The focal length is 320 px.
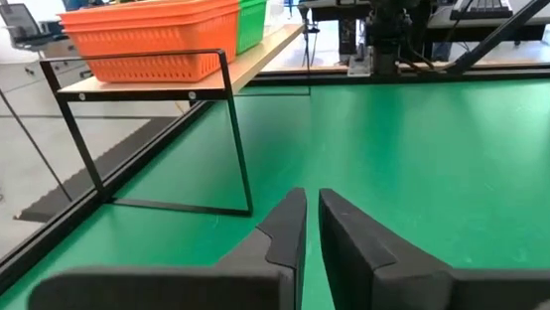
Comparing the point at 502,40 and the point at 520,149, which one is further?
the point at 502,40

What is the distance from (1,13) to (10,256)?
6.225 m

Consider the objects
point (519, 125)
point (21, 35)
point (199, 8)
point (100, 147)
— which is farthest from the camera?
point (21, 35)

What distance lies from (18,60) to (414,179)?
6379 millimetres

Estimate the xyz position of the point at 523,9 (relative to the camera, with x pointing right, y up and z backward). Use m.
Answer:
(0.475, 0.278, -0.594)

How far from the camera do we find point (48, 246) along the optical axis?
1.168 feet

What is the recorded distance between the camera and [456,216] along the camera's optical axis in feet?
1.077

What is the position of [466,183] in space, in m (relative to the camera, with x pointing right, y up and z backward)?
(0.225, -0.033, -0.373)

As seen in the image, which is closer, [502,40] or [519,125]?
[519,125]

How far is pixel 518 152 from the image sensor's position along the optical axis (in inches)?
16.33

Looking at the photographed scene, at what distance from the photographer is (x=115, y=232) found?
0.373 meters

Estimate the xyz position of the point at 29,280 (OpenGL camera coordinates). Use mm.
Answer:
(-246, -125, -324)

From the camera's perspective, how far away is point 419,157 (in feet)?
1.428

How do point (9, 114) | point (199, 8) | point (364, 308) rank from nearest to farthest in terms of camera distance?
point (364, 308) < point (199, 8) < point (9, 114)

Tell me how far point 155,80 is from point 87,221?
20.1cm

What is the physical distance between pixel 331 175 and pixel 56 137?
10.330 feet

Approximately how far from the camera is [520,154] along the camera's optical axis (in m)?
0.412

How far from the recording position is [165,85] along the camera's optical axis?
1.062 feet

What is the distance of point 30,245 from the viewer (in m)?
0.342

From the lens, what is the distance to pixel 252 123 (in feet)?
1.992

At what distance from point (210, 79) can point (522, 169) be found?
381 millimetres

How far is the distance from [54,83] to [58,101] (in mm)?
20

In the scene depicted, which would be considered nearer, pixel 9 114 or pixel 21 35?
pixel 9 114
